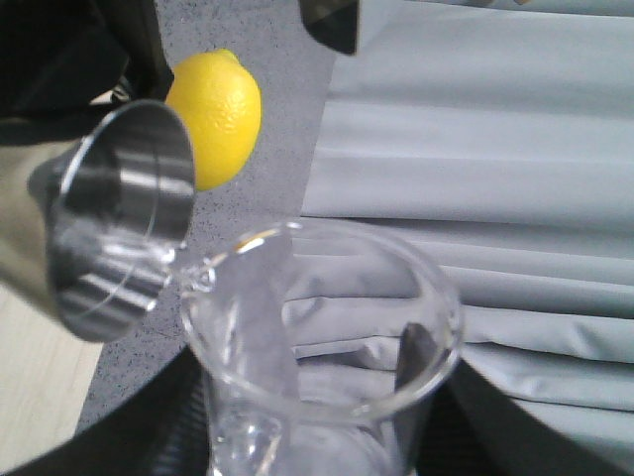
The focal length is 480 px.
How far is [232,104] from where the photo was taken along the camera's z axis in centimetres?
28.1

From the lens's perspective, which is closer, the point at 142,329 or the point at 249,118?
the point at 249,118

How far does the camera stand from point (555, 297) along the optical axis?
1.761 ft

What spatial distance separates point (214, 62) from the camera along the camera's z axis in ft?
0.926

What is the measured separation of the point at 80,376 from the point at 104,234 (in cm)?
20.4

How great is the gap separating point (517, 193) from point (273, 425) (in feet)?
1.949

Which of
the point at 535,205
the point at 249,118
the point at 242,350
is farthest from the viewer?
the point at 535,205

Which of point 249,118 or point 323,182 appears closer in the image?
point 249,118

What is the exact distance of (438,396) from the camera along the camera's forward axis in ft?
0.293

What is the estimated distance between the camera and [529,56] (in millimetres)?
668

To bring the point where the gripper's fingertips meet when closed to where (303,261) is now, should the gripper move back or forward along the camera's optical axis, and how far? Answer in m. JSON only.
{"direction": "back", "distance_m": 0.018}

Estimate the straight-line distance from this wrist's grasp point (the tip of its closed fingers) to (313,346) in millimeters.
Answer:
8

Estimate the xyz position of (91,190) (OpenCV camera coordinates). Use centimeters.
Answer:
(-4.8, -0.8, 10.2)

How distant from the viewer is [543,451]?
6.7cm

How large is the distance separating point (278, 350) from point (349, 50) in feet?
0.272

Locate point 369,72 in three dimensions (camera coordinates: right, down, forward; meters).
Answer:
(0.075, -0.233, 0.735)

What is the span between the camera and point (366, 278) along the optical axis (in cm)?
12.0

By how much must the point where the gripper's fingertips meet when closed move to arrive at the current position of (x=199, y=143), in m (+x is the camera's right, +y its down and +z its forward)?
(-0.070, -0.080, 0.161)

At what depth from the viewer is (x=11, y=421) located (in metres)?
0.231

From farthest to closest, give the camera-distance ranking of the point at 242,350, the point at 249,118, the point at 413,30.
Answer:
the point at 413,30
the point at 249,118
the point at 242,350

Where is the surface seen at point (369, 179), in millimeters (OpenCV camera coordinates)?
(66, -64, 661)

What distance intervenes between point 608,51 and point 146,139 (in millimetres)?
708

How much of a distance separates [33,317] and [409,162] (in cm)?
50.8

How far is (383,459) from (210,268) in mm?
53

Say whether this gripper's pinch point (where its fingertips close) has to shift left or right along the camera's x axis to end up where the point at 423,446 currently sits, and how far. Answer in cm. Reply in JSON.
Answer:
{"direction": "right", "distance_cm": 2.0}

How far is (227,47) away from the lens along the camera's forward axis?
43.0 centimetres

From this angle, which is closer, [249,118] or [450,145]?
[249,118]
